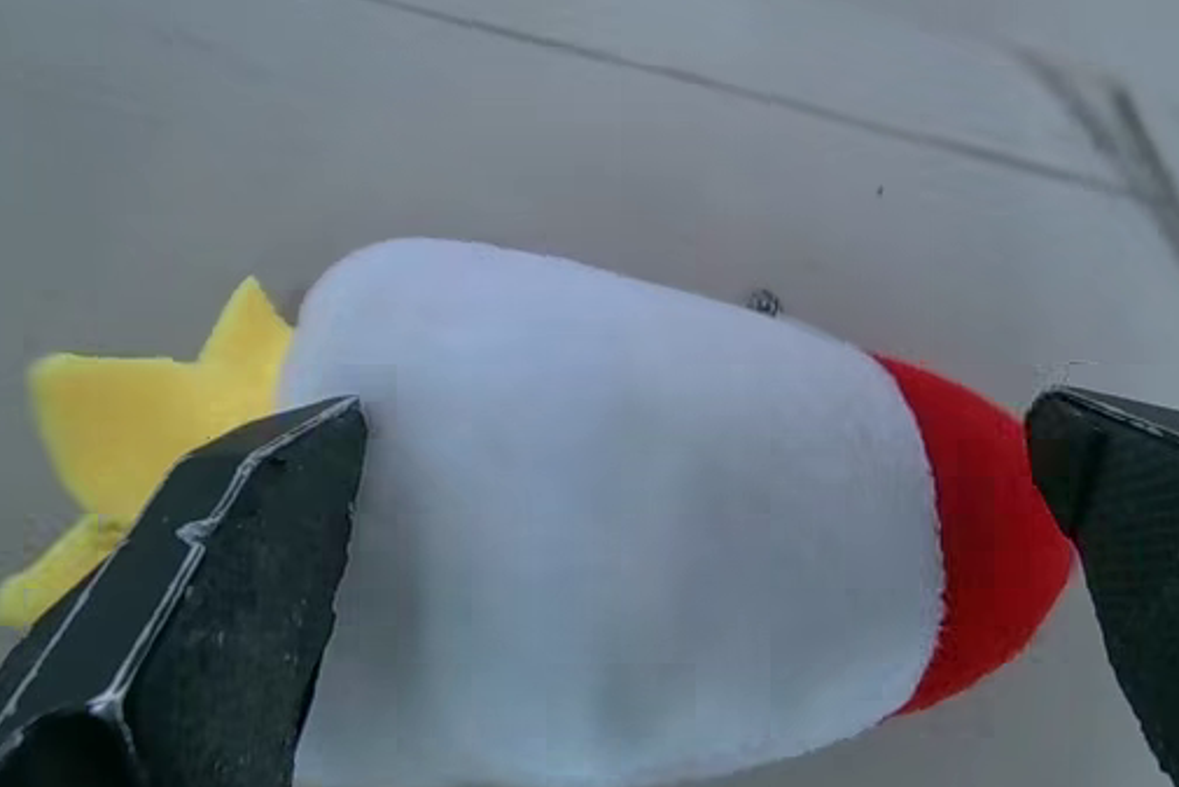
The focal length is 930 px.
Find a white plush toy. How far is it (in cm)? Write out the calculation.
Location: (624, 540)
Edges: (496, 783), (585, 267)
Size in pixels = √((585 − 496)² + (783 − 267)²) = 524 px
Real size ≈ 5.7 cm
Distance from the camera = focal length × real size ÷ size in pixels = 930 × 5.7 ÷ 524 = 10.1 cm
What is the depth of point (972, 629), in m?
0.112
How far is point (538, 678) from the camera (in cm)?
9.2
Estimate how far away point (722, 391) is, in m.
0.107
